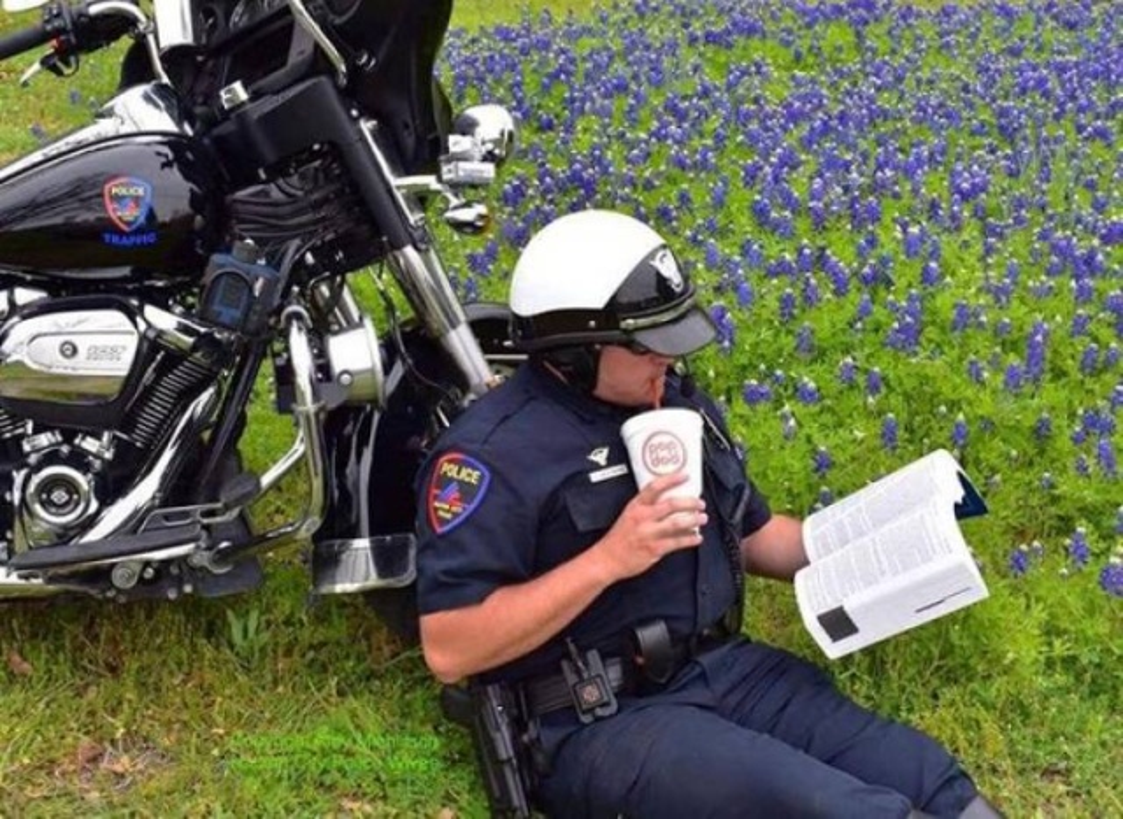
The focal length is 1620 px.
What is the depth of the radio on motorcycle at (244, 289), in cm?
370.7
